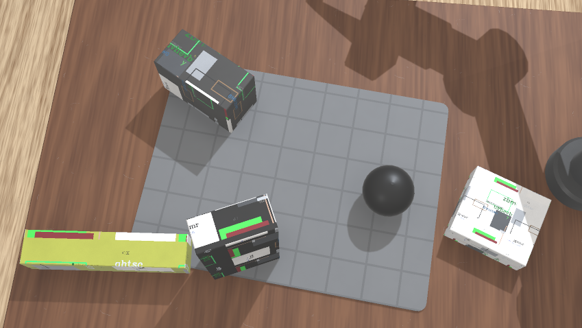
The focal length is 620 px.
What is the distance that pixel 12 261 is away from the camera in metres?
1.726

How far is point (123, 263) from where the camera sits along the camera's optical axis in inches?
29.84

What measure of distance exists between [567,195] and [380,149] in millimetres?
247

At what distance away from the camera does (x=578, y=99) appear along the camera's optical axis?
88.3cm

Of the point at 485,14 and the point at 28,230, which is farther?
the point at 485,14

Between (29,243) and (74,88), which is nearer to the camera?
(29,243)

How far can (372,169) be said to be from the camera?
0.844 metres

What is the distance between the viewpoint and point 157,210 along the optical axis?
823 millimetres

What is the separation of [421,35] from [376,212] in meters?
0.292

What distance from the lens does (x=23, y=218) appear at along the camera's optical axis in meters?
1.766

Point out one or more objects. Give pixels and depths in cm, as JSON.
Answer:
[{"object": "box", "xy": [206, 80], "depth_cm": 79.7}, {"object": "ball", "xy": [388, 191], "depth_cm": 76.7}]

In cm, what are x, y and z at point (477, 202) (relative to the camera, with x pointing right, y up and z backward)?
(23.9, -5.0, -79.8)

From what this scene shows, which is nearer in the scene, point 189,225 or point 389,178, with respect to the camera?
point 189,225

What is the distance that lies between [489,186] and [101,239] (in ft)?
1.633

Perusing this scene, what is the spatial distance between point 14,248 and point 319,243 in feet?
4.077

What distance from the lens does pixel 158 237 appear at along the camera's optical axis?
76.9cm

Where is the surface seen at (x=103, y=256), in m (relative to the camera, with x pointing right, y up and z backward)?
(-0.230, -0.113, -0.761)

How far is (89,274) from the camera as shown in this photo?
798mm
